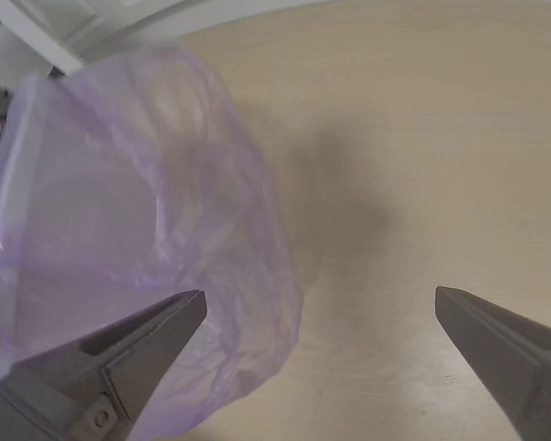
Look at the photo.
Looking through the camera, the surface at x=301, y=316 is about 257 mm away.
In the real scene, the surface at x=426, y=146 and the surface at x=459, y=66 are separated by 133 mm, point to point.
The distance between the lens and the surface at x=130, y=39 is 512 mm.
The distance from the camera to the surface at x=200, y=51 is 437 mm.
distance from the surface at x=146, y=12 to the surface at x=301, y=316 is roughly 646 mm
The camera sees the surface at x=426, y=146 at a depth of 231 mm.
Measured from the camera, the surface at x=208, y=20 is 429 mm away.
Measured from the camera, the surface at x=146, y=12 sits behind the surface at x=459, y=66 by 183 mm.
